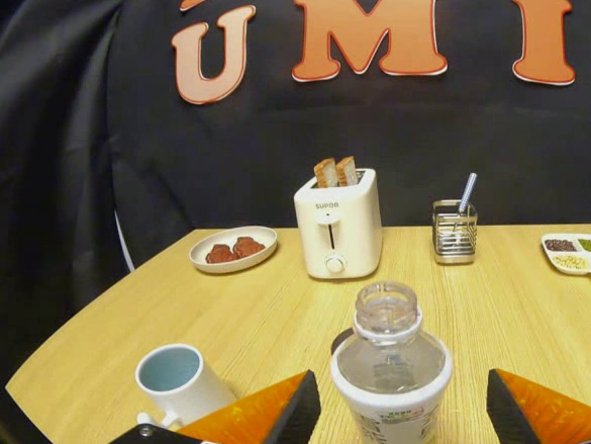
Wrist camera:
A string stretched from the white toaster seen at (337, 224) to the spot at (536, 275) would measure 32.3 cm.
By my estimate, the white toaster seen at (337, 224) is 48.5 cm from the camera.
Going straight from the spot at (266, 43) to the spot at (590, 38) covers 77.6 cm.
Of the spot at (290, 59) and the spot at (422, 296), the one farther from the camera is the spot at (290, 59).
Looking through the camera, the spot at (266, 43) is about 73.4 cm away.
Seen from the camera, the spot at (590, 38) lies at a depth of 40.2 cm.
Going straight from the spot at (353, 433) to the spot at (507, 347) covers 20.5 cm.
The spot at (353, 433) has a depth from the camera of 24.5 cm.
